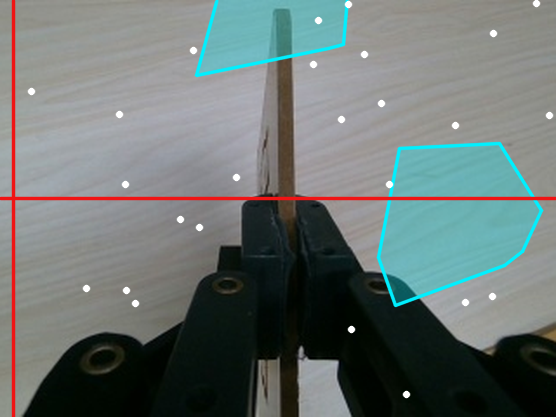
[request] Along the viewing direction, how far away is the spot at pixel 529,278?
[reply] Approx. 30.9 cm.
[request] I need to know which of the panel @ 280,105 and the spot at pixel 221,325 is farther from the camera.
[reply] The panel @ 280,105.
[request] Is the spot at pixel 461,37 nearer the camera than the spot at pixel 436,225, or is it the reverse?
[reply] The spot at pixel 436,225.
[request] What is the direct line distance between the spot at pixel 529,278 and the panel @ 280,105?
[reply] Approx. 29.9 cm.
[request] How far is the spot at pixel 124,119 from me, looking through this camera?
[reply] Approx. 26.0 cm.
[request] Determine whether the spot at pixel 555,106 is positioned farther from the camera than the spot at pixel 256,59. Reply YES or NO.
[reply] YES.
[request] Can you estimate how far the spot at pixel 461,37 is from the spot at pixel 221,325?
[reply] Approx. 39.0 cm.
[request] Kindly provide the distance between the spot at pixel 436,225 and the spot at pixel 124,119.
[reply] Approx. 24.8 cm.
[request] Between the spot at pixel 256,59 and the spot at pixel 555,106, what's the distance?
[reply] Approx. 28.0 cm.
